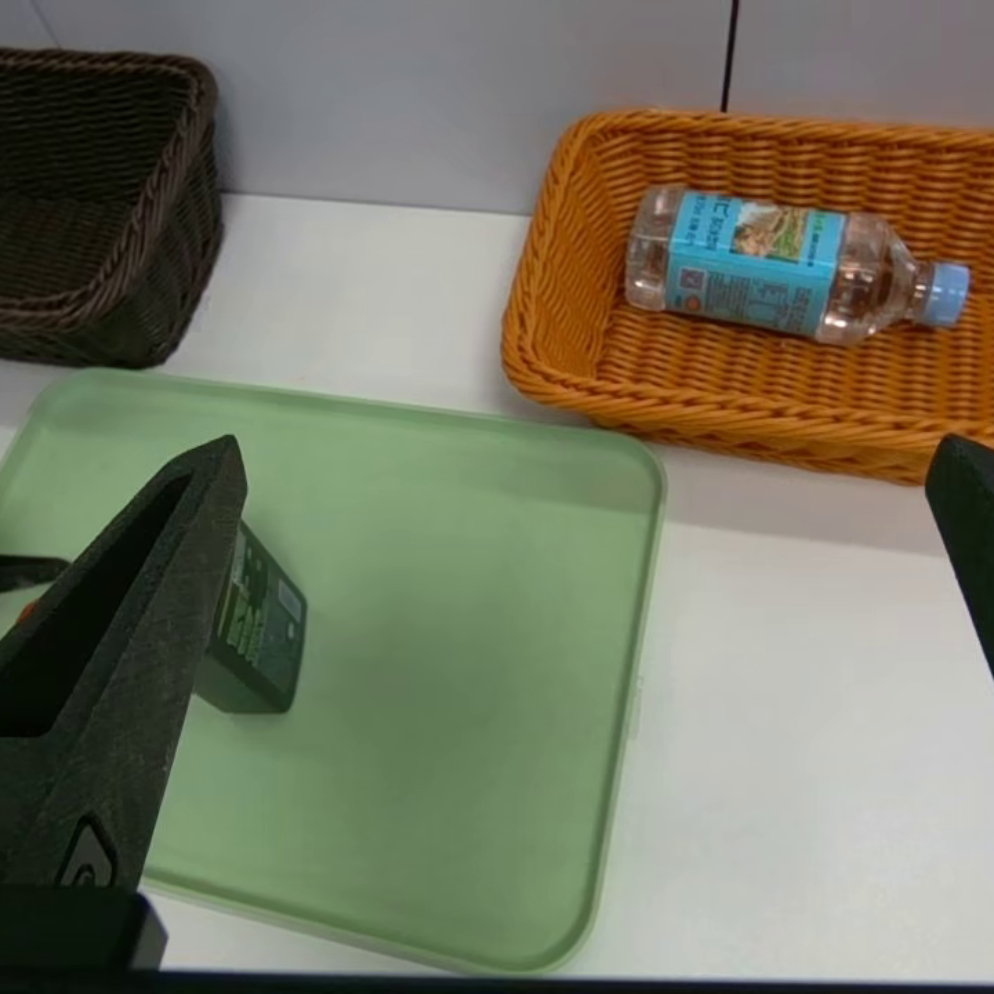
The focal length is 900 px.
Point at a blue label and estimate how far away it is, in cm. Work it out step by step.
Location: (753, 250)
Edges: (670, 249), (832, 276)
Apparent size = √((832 − 670)² + (276 − 249)²) = 164 px
True size ≈ 8.3 cm
Depth = focal length × true size / apparent size = 900 × 8.3 / 164 = 45.5 cm
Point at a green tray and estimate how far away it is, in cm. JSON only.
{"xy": [384, 816], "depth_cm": 41.1}
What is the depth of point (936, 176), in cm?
47.4
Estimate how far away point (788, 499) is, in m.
0.468
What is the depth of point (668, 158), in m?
0.506
